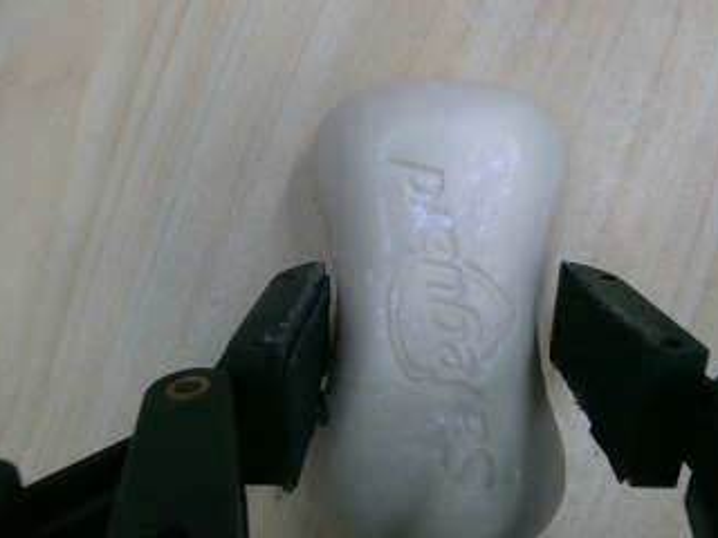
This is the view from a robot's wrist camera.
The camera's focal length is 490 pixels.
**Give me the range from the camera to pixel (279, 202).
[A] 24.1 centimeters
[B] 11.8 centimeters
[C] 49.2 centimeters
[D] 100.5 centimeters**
[B]

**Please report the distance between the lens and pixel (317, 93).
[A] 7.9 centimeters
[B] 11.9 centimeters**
[B]

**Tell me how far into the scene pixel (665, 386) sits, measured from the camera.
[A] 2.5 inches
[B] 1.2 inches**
[A]

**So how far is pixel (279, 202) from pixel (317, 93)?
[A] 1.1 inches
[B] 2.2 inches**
[A]

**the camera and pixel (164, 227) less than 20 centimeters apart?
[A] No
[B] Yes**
[B]

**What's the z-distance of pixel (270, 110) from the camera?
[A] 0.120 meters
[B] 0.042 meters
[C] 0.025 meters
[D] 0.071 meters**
[A]

